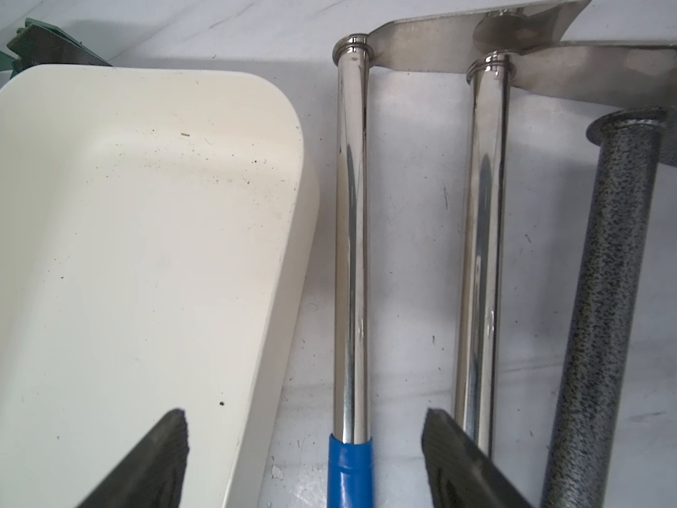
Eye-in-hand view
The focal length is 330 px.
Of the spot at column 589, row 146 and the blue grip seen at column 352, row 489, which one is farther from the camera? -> The spot at column 589, row 146
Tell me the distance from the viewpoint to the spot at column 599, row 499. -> 17.0 centimeters
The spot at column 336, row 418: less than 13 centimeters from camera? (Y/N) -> N
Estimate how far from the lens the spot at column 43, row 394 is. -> 25.0 centimeters
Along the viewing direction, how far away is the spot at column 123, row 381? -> 24.2 centimeters
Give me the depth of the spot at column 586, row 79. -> 20.7 centimeters
